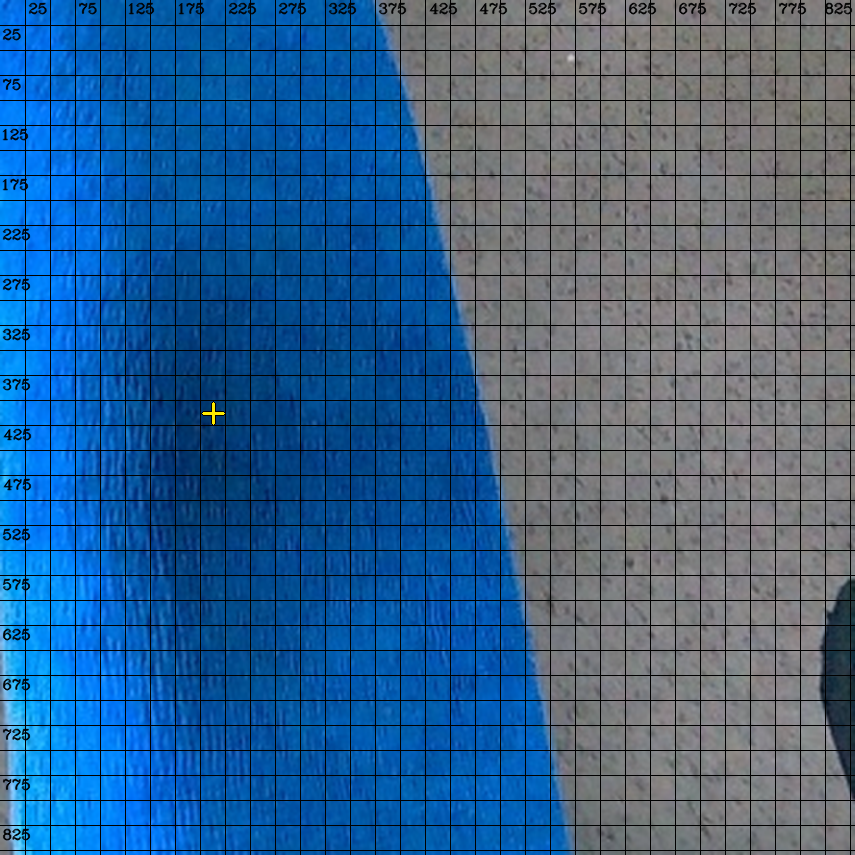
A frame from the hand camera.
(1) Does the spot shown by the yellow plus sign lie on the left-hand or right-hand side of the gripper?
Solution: Left
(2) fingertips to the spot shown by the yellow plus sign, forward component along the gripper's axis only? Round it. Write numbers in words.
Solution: Four inches
